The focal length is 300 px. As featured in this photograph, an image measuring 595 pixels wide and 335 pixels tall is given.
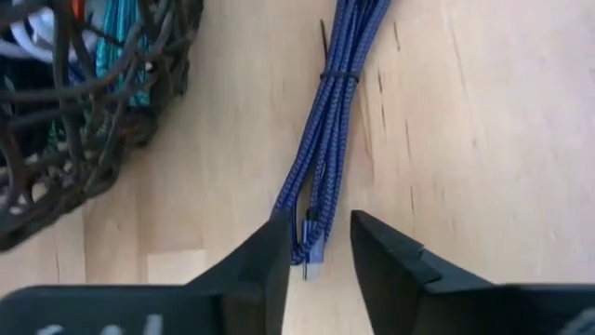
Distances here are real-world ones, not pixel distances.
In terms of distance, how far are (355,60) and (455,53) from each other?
42mm

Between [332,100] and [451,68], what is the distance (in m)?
0.052

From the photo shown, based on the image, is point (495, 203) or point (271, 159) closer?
point (495, 203)

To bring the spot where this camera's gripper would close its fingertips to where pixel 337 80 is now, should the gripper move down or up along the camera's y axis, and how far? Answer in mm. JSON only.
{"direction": "up", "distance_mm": 56}

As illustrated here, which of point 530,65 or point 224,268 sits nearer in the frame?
point 224,268

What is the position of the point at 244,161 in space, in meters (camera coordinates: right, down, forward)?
(-0.026, -0.004, 0.157)

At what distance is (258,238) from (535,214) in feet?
0.345

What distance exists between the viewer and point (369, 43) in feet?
0.427

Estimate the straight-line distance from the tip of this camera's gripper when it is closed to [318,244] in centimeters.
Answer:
1.9

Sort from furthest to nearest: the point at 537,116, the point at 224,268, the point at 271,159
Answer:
1. the point at 271,159
2. the point at 537,116
3. the point at 224,268

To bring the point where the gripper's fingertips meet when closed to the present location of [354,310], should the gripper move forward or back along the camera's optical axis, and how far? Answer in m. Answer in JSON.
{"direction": "forward", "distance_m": 0.022}

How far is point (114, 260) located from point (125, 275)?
0.012 m

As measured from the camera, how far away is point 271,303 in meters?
0.064

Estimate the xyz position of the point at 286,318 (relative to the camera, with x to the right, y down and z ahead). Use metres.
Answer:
(-0.004, 0.070, 0.142)

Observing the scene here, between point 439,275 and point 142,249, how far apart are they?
0.166 metres

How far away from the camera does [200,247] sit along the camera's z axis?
0.162 m

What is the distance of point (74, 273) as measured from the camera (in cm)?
19.3

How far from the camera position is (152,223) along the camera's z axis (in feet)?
0.571

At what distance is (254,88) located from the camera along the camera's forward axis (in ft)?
0.521

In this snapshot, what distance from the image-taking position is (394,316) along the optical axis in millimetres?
72

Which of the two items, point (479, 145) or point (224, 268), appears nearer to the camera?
point (224, 268)

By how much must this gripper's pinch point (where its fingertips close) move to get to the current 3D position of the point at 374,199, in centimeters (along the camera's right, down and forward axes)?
(2.4, -0.5, 2.4)

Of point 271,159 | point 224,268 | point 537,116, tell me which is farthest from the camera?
point 271,159

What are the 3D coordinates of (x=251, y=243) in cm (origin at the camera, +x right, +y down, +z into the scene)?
(-1.1, 1.9, 7.7)

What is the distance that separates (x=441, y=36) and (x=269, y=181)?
10.2 centimetres

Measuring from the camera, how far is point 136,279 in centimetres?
17.5

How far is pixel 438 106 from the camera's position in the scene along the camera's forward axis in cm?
12.7
